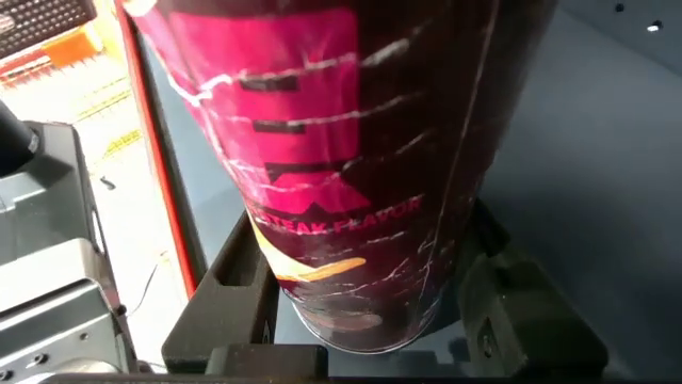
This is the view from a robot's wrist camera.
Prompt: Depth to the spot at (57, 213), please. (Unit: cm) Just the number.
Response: 35

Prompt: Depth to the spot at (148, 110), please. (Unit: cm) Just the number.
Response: 24

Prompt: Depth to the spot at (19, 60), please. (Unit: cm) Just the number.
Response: 57

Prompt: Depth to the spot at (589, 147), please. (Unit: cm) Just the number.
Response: 19

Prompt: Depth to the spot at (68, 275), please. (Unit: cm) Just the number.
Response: 31

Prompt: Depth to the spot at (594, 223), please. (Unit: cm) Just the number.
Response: 17

